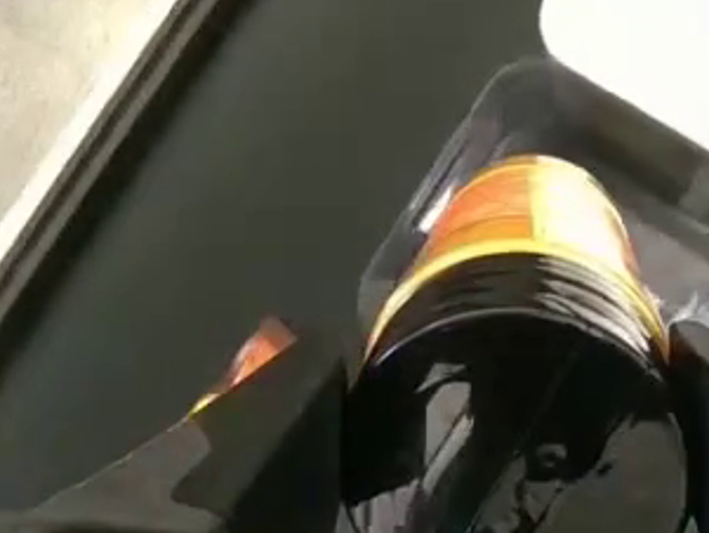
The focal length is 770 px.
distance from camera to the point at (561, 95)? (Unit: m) 0.340 meters
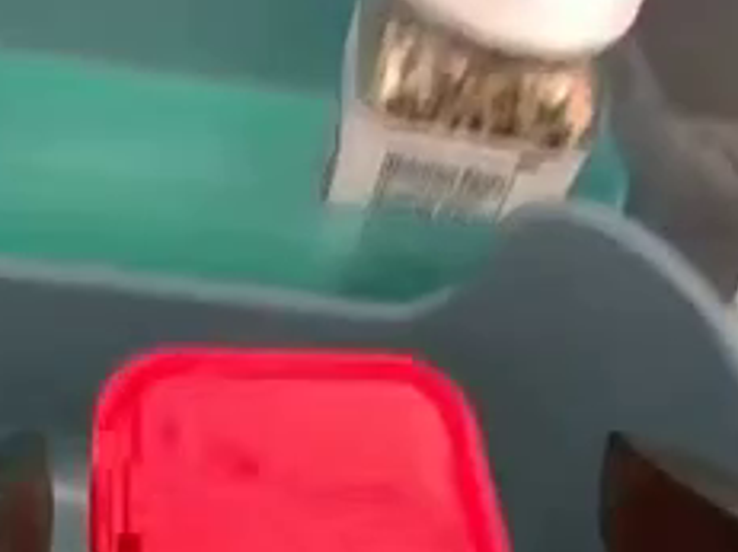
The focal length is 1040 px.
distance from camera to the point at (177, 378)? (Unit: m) 0.114 meters
